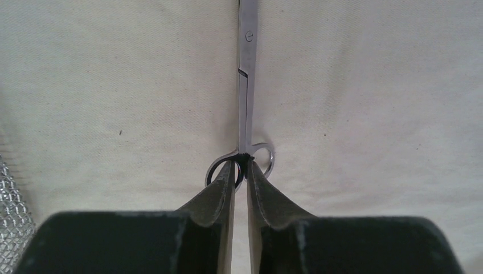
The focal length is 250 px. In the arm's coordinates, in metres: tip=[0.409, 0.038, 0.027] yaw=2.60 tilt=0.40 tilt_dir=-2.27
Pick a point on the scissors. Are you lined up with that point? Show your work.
Scissors: at (240, 156)
Going straight down, the gripper lands at: (240, 158)
Offset right in the picture: about -0.001 m
Offset up in the picture: about 0.001 m
Picture right, in the arm's axes = (cos(yaw), sin(yaw)) = (cos(2.60), sin(2.60)) = (-0.857, 0.516)
Picture up, in the arm's axes = (-sin(yaw), cos(yaw)) = (-0.516, -0.857)
Move = offset right * picture right + offset up * picture up = -0.001 * (-0.857, 0.516) + 0.001 * (-0.516, -0.857) = (0.000, -0.001) m
New position = tip + move = (0.409, 0.038) + (0.000, -0.001) = (0.409, 0.037) m
Length of the move = sqrt(0.000^2 + (-0.001)^2) = 0.001 m
Lined up (within 0.02 m)? 0.001 < 0.02, so yes
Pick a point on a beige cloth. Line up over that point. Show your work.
Beige cloth: at (116, 65)
Going straight down, the gripper lands at: (240, 158)
Offset right in the picture: about -0.065 m
Offset up in the picture: about 0.058 m
Picture right, in the arm's axes = (cos(yaw), sin(yaw)) = (cos(2.60), sin(2.60)) = (-0.857, 0.516)
Picture up, in the arm's axes = (-sin(yaw), cos(yaw)) = (-0.516, -0.857)
Move = offset right * picture right + offset up * picture up = -0.065 * (-0.857, 0.516) + 0.058 * (-0.516, -0.857) = (0.026, -0.083) m
New position = tip + move = (0.409, 0.038) + (0.026, -0.083) = (0.435, -0.045) m
Length of the move = sqrt(0.026^2 + (-0.083)^2) = 0.087 m
Lined up already (within 0.02 m)? 0.087 >= 0.02, so no
